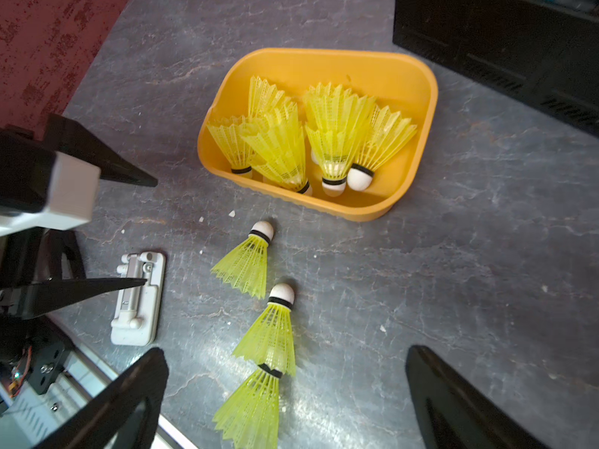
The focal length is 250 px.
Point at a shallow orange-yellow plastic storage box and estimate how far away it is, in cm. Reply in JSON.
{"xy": [393, 77], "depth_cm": 26.8}
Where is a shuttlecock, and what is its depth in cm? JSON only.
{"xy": [393, 131], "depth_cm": 24.8}
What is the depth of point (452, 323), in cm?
23.3
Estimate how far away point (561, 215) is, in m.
0.229
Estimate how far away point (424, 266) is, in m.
0.253
